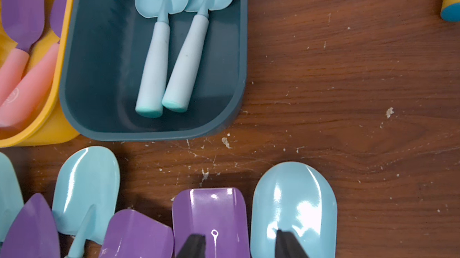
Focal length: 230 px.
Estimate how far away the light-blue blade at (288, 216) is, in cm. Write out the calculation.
True size ~ 7.2 cm
Opposite edges: (251, 214), (337, 220)
Size in the image = sqrt((337 - 251)**2 + (220 - 214)**2) = 86 px
Depth = focal length * true size / size in the image = 230 * 7.2 / 86 = 19.3 cm
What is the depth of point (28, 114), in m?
0.257
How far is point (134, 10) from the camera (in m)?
0.294
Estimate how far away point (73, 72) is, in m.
0.216
